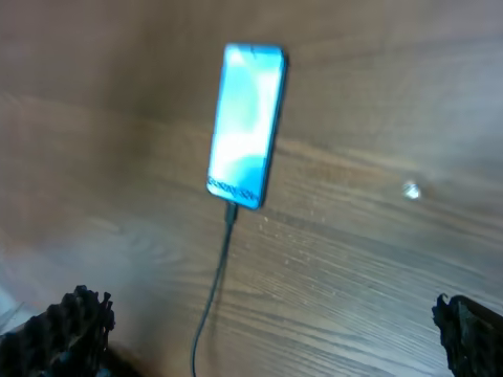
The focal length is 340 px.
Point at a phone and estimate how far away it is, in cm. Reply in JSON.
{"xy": [255, 62], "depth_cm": 33.8}
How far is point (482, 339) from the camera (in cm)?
7.9
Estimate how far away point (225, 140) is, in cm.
36.7
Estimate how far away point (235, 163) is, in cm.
36.1
